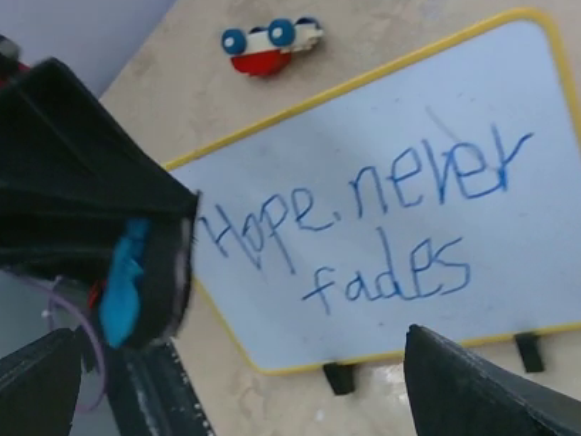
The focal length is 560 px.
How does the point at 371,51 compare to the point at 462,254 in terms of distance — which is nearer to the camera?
the point at 462,254

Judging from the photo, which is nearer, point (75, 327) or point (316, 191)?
point (316, 191)

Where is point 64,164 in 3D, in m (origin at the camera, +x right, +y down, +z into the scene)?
(-0.084, -0.020, 0.205)

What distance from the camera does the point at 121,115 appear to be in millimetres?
783

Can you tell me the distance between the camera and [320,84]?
1.966 ft

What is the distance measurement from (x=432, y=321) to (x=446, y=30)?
0.277 meters

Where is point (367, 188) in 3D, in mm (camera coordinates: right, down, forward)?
(50, -19, 378)

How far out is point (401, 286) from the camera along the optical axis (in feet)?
1.337

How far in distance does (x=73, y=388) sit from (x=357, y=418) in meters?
0.366

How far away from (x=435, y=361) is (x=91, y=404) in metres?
0.596

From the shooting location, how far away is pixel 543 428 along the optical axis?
8.8 cm

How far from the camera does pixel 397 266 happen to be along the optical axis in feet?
1.314

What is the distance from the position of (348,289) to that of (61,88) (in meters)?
0.264

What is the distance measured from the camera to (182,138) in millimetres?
695

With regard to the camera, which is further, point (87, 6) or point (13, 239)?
point (87, 6)

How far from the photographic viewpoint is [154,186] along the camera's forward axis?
0.224 m

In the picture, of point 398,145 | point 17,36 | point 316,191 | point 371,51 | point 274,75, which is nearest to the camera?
point 398,145

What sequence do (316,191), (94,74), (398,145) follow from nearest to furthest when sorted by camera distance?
(398,145) → (316,191) → (94,74)

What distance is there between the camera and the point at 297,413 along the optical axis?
49.2cm

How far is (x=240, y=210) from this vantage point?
0.416m

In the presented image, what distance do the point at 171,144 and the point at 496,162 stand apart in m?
0.455

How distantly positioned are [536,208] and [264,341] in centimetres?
23.9

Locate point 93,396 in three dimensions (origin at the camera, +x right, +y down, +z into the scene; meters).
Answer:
(-0.235, 0.212, 0.631)
